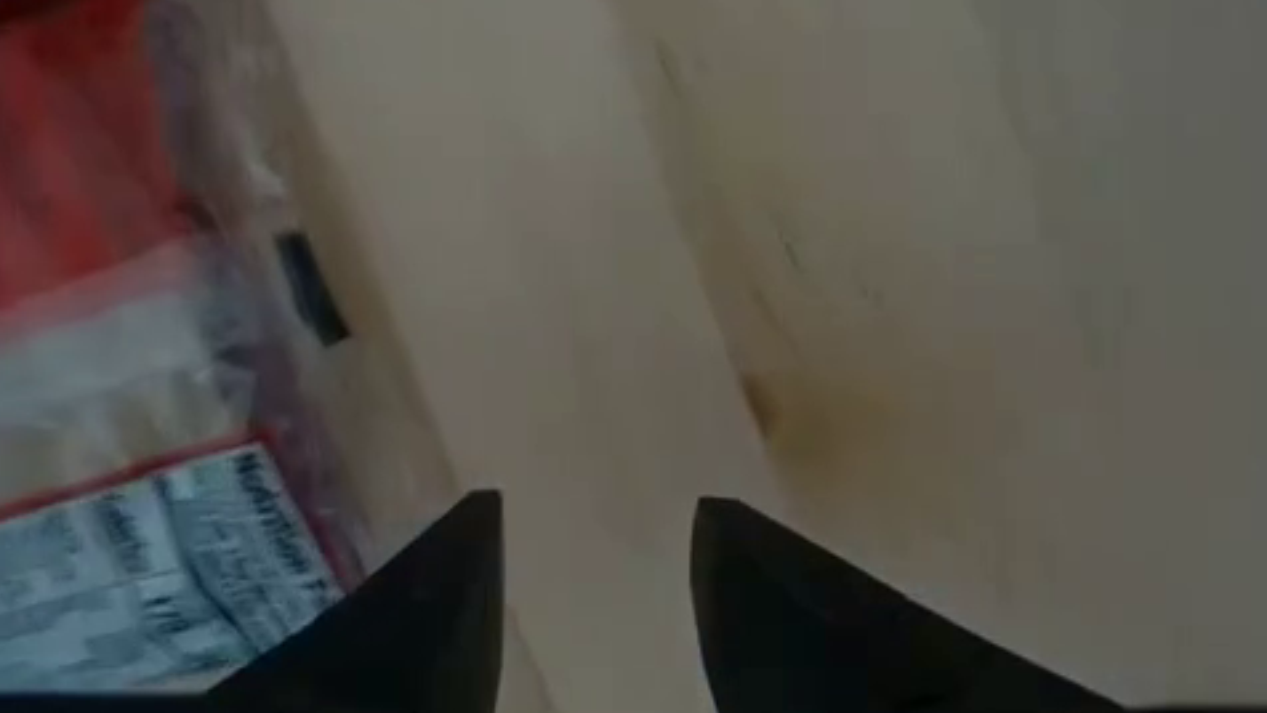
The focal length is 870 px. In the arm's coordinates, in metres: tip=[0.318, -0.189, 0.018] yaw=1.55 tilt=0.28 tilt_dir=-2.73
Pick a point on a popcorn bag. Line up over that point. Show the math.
Popcorn bag: at (14, 501)
Where the gripper would land: (618, 495)
Offset right in the picture ≈ -0.094 m
Offset up in the picture ≈ -0.001 m
Picture right, in the arm's axes = (cos(yaw), sin(yaw)) = (cos(1.55), sin(1.55)) = (0.021, 1.000)
Picture up, in the arm's axes = (-sin(yaw), cos(yaw)) = (-1.000, 0.021)
Move = offset right × picture right + offset up × picture up = -0.094 × (0.021, 1.000) + (-0.001) × (-1.000, 0.021) = (-0.001, -0.094) m
New position = tip + move = (0.318, -0.189) + (-0.001, -0.094) = (0.317, -0.283) m
Distance to move = √((-0.001)² + (-0.094)²) = 0.094 m
Already lined up (within 0.02 m)? 0.094 ≥ 0.02, so no
